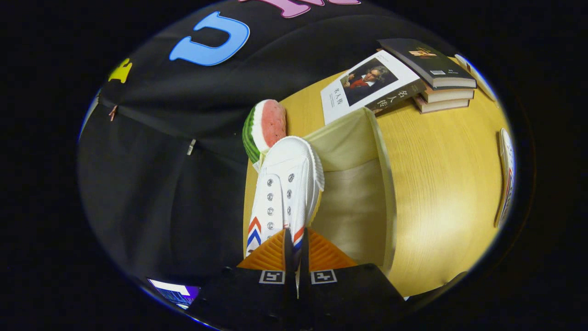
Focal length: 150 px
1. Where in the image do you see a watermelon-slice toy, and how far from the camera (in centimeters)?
(264,127), 42.5 cm
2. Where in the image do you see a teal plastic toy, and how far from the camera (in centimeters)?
Not in frame.
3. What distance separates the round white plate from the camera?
Round white plate not found.
